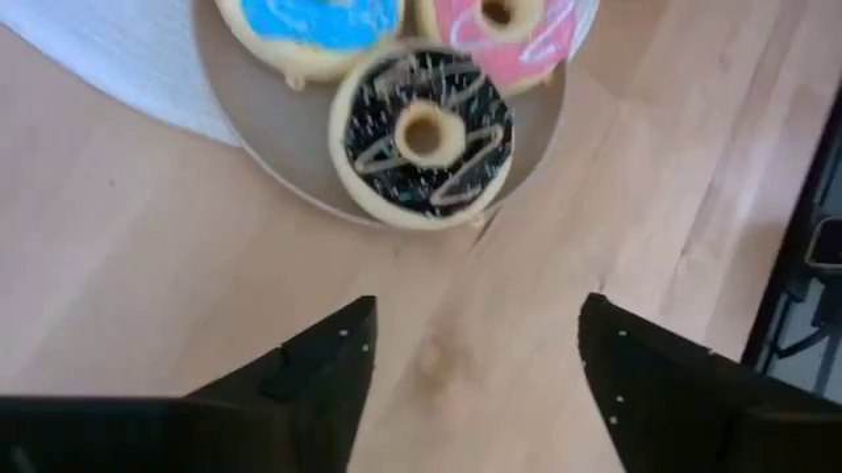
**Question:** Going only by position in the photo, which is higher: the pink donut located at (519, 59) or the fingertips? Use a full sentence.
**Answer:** The pink donut located at (519, 59) is higher in the photo.

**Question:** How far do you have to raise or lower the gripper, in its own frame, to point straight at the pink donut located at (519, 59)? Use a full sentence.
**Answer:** The up/down offset of the pink donut located at (519, 59) from the tool axis, in the end effector's frame, is 68 mm up.

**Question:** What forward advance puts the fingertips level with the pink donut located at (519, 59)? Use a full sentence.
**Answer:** Counting only the direction the gripper points, the pink donut located at (519, 59) is ahead of the jaw tips by 129 mm.

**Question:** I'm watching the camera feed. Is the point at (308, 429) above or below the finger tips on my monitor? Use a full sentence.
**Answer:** The point at (308, 429) appears below the finger tips in the shot.

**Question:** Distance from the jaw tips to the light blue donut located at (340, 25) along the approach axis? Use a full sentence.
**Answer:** Looking down the gripper's axis, the fingertips are behind the light blue donut located at (340, 25) by 103 mm.

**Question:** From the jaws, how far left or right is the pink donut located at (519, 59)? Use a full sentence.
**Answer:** The lateral shift required before the jaws line up with the pink donut located at (519, 59) is 35 mm right.

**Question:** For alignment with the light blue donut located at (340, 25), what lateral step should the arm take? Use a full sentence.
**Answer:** To be in line with the light blue donut located at (340, 25), the fingertips should slide 46 mm left.

